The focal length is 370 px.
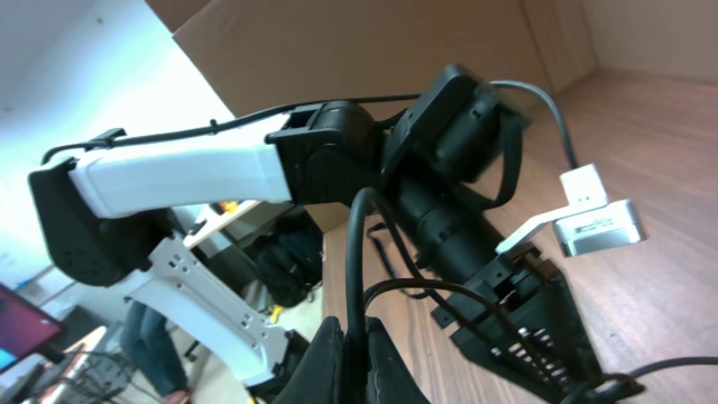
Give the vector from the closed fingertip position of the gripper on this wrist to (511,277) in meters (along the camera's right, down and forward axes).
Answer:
(0.093, 0.011, 0.122)

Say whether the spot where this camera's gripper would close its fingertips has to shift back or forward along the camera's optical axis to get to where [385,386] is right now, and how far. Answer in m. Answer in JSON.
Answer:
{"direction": "back", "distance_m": 0.035}

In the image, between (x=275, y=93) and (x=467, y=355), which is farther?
(x=275, y=93)

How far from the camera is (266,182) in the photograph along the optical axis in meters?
0.270

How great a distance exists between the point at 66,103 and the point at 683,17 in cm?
299.2

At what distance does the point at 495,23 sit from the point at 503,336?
2.500 feet

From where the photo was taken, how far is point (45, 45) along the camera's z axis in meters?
2.193

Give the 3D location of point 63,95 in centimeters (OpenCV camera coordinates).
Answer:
(-187.8, -67.7, 231.6)

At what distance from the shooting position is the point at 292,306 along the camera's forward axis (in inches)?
91.50

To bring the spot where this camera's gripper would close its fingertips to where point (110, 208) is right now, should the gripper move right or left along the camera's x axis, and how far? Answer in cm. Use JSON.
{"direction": "left", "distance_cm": 20.7}

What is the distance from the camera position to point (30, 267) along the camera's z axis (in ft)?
9.254

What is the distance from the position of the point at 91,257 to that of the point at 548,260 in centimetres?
37.1

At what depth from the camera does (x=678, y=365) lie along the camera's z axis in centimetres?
34.9

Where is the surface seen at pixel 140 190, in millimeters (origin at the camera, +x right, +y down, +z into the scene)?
(-175, -9, 294)

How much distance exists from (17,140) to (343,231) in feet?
8.857

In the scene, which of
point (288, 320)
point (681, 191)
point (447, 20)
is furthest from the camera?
point (288, 320)

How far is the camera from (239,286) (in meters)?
2.910

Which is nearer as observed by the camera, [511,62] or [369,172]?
[369,172]

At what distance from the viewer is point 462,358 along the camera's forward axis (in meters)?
0.484

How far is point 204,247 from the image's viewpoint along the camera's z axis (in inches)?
108.48

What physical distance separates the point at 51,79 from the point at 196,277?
2.714m

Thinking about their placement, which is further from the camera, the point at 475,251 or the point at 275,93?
the point at 275,93

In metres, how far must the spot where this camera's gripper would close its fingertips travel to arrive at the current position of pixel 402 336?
0.517

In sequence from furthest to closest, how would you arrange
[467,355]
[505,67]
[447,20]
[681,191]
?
[505,67], [447,20], [681,191], [467,355]

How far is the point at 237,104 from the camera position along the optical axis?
879 millimetres

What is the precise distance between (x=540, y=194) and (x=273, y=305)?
2.114m

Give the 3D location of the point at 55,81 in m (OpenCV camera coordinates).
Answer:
(-1.895, -0.758, 2.276)
